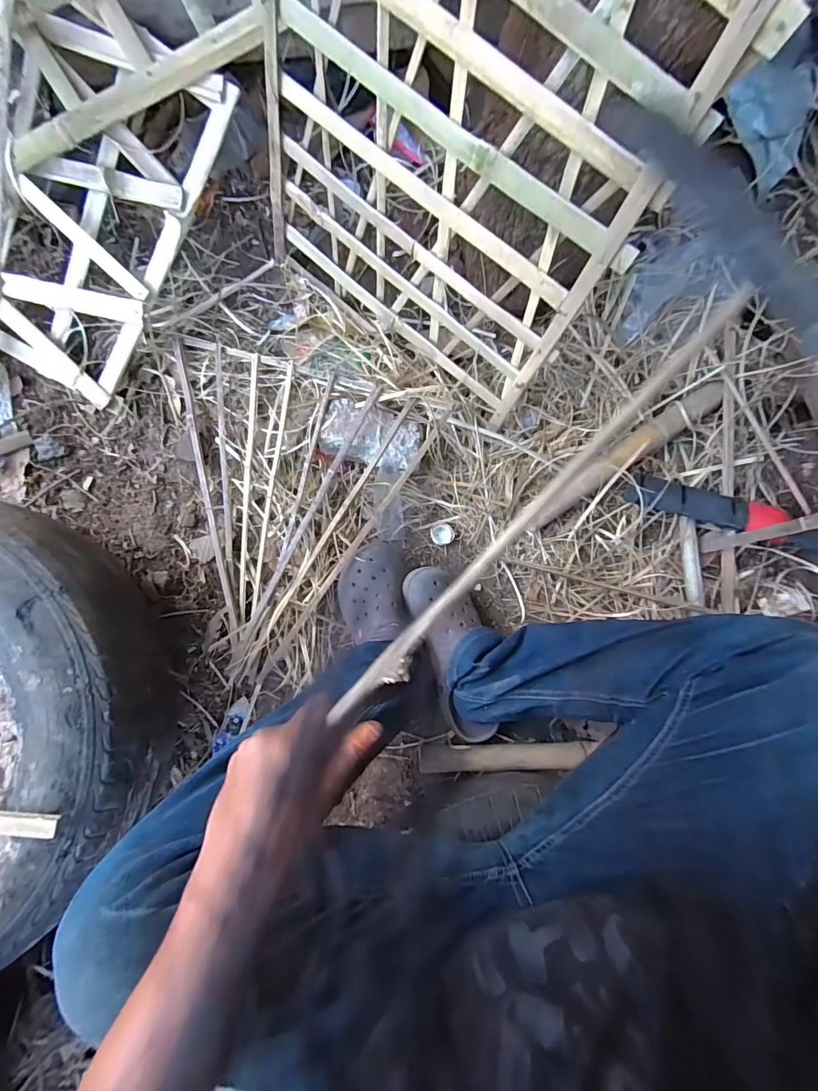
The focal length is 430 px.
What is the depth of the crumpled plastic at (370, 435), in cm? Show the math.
Edges: (324, 422), (417, 451)
Physical size ≈ 15.6 cm
Size in pixels = sqrt((417 - 324)^2 + (451 - 422)^2) = 97 px
Depth = focal length * physical size / size in pixels = 430 * 15.6 / 97 = 69.2 cm
